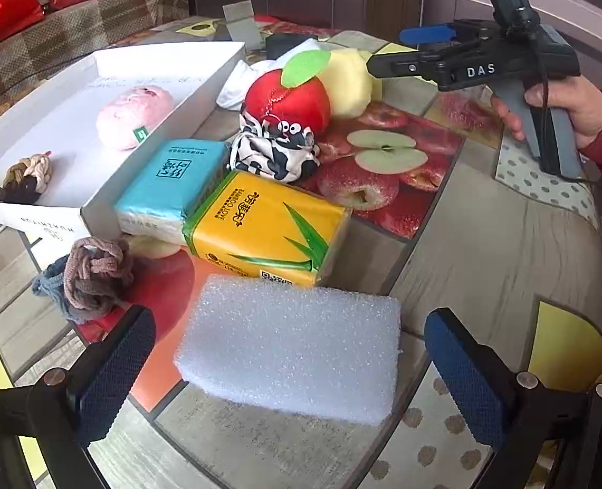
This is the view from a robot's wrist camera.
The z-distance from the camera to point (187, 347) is 0.12 meters.
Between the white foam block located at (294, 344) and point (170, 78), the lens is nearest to the white foam block located at (294, 344).
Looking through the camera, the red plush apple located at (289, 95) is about 0.22 meters away.
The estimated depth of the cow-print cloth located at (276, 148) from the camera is 0.19 meters.
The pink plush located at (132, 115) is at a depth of 0.22 meters.
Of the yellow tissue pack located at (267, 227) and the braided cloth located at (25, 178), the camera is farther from the braided cloth.
